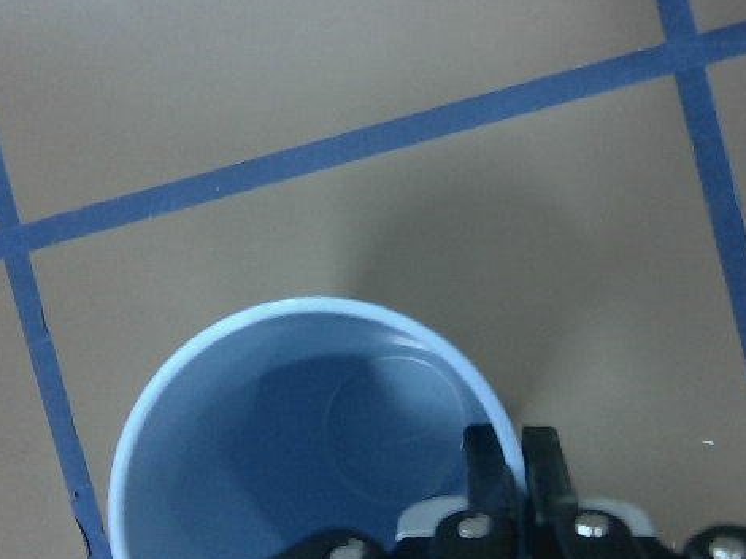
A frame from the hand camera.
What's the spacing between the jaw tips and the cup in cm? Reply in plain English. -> About 8.7 cm straight-line.
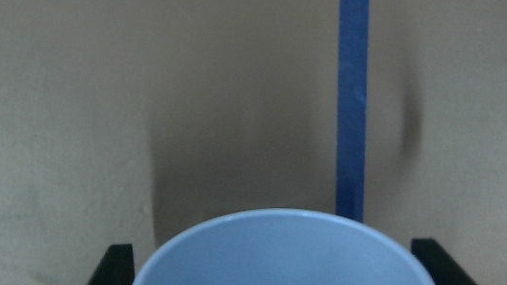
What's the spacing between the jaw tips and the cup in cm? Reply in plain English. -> About 1.3 cm straight-line.
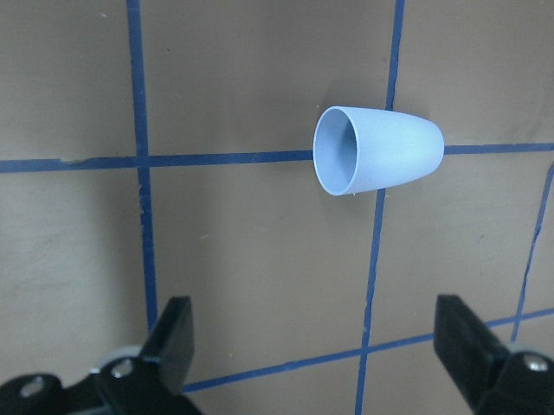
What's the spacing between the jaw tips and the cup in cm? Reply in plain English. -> About 20.3 cm straight-line.
